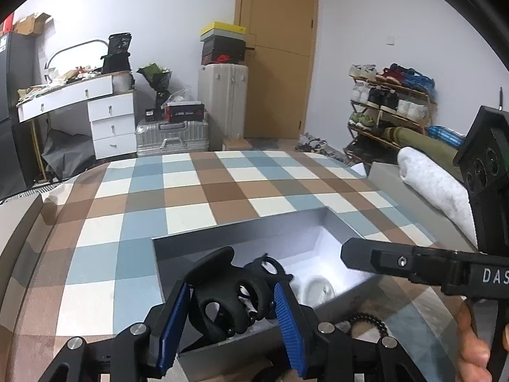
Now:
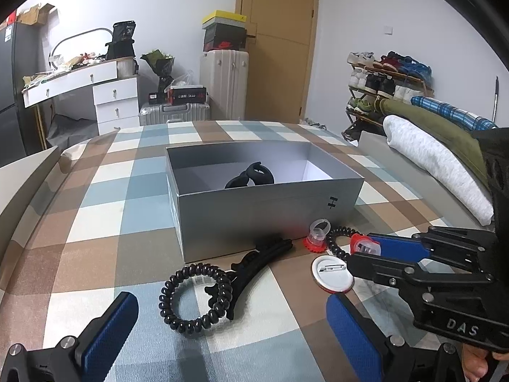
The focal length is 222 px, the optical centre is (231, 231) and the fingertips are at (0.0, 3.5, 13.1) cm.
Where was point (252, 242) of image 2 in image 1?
[262, 354]
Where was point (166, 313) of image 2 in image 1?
out of view
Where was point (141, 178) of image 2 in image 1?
[132, 244]
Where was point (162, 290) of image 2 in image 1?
out of view
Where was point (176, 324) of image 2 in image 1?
out of view
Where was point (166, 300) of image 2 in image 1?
out of view
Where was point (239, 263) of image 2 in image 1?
out of view
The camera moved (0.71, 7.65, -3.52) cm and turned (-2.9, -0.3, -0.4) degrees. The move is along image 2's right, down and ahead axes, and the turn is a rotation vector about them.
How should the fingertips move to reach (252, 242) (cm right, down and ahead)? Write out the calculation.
Same point in image 1: (262, 354)
Lens distortion: too large to triangulate
Estimated depth ≈ 18.8 cm
Right of the camera = (x - centre x) × depth / focal length = (252 - 231) × 18.8 / 222 = 1.8 cm
Down from the camera = (y - centre y) × depth / focal length = (242 - 231) × 18.8 / 222 = 0.9 cm
From the fingertips = (right, down, depth) - fingertips = (1.8, 0.9, 18.8) - (0.0, 3.5, 13.1) = (1.8, -2.6, 5.7) cm
Between the fingers? no
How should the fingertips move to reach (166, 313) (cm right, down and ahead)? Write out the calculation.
Same point in image 1: out of view, so can't triangulate
Estimated depth ≈ 13.5 cm
Right of the camera ≈ -4.3 cm
Down from the camera ≈ 5.4 cm
From the fingertips = (right, down, depth) - fingertips = (-4.3, 5.4, 13.5) - (0.0, 3.5, 13.1) = (-4.3, 1.9, 0.4) cm
Between the fingers? no
